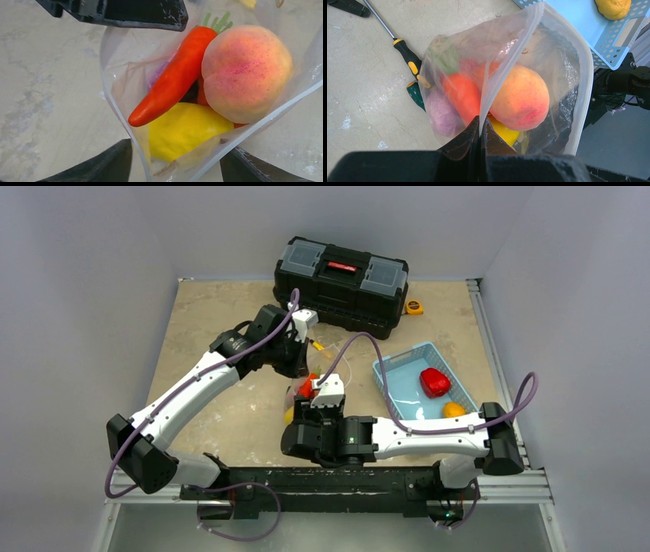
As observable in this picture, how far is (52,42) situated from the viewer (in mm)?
484

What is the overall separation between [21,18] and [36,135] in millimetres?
279

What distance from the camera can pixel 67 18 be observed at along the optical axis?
496 mm

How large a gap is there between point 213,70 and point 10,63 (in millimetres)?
468

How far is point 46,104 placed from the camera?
17.18 inches

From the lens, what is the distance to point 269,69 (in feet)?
0.51

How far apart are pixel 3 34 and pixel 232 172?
58.8 cm

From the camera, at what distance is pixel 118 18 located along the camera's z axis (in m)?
0.13

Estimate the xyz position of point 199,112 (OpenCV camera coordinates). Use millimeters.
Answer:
(35, 20, 213)

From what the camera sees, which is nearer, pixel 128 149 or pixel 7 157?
pixel 128 149

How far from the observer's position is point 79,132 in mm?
400

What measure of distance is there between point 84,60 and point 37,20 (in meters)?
0.17

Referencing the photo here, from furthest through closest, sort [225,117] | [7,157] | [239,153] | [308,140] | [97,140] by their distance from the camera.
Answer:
[7,157] → [97,140] → [308,140] → [225,117] → [239,153]

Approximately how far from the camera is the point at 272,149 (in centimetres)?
31.3

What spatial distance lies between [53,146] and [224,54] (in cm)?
34.4

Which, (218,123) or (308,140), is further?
(308,140)

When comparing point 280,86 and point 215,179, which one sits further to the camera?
point 215,179

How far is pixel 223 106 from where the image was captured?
7.06 inches

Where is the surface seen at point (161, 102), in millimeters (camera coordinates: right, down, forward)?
(0, 9, 175)

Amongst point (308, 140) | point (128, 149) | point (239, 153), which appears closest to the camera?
point (239, 153)

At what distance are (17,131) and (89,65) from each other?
171 mm

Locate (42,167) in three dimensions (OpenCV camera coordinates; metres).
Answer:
(-0.193, 0.125, 0.396)

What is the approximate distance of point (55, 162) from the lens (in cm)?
39.3
